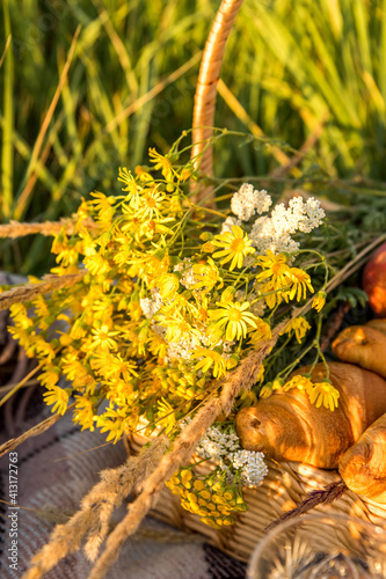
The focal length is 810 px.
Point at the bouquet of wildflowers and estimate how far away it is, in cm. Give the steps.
Location: (177, 317)
Edges: (170, 488), (191, 165)
Apparent size = √((191 - 170)² + (488 - 165)²) = 324 px
Real size ≈ 21.6 cm
Distance = focal length × real size / apparent size = 810 × 21.6 / 324 = 54.0 cm
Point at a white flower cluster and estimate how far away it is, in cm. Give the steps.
Location: (277, 221)
Edges: (232, 210), (318, 226)
Apparent size = √((318 - 232)² + (226 - 210)²) = 87 px
Real size ≈ 5.8 cm
Distance = focal length × real size / apparent size = 810 × 5.8 / 87 = 54.0 cm
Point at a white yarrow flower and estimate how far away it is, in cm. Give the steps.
Location: (249, 202)
Edges: (231, 206), (270, 197)
Apparent size = √((270 - 231)² + (206 - 197)²) = 40 px
Real size ≈ 2.8 cm
Distance = focal length × real size / apparent size = 810 × 2.8 / 40 = 56.7 cm
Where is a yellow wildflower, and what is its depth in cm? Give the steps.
Location: (233, 319)
Edges: (212, 309), (256, 327)
Apparent size = √((256 - 212)² + (327 - 309)²) = 48 px
Real size ≈ 2.9 cm
Distance = focal length × real size / apparent size = 810 × 2.9 / 48 = 48.9 cm
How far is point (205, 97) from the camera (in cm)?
61.1
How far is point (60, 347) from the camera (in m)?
0.594
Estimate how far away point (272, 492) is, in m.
0.557
